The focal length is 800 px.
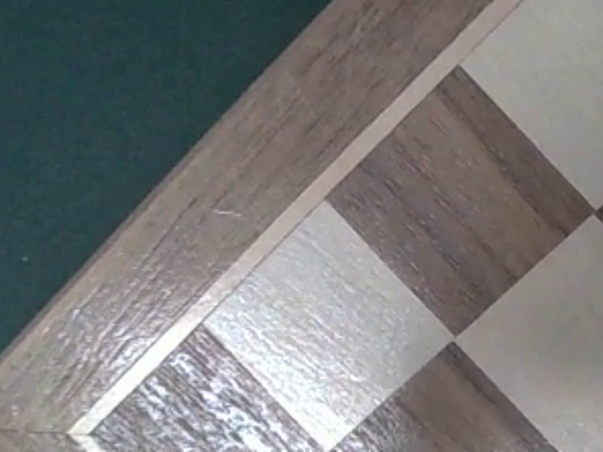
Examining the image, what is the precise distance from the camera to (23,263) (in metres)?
0.172

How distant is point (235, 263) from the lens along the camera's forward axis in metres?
0.134

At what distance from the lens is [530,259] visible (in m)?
0.121

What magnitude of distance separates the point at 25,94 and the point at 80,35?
0.054 ft

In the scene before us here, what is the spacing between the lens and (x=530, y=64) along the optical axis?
4.69 inches

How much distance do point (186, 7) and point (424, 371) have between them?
3.27 inches

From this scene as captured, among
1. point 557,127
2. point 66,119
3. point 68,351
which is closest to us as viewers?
point 557,127

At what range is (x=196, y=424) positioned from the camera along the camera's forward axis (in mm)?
138

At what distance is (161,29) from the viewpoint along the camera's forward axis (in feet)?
0.528

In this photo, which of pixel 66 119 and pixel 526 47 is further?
pixel 66 119

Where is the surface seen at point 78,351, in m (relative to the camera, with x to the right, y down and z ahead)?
(-0.038, 0.022, 0.143)

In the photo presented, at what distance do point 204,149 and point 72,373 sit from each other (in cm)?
4.6

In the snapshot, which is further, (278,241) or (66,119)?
(66,119)

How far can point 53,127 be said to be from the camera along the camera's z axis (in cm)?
16.8

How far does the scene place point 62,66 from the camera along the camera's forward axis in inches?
6.57

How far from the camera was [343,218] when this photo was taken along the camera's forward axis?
129 mm

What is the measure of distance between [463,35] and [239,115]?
3.7cm

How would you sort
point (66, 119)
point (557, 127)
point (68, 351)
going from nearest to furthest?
1. point (557, 127)
2. point (68, 351)
3. point (66, 119)

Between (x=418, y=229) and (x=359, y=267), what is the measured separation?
1.1cm

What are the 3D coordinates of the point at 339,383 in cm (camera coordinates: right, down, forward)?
(0.6, 2.6, 13.1)

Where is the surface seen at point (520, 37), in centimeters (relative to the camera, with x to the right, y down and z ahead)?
(3.3, -2.8, 11.9)
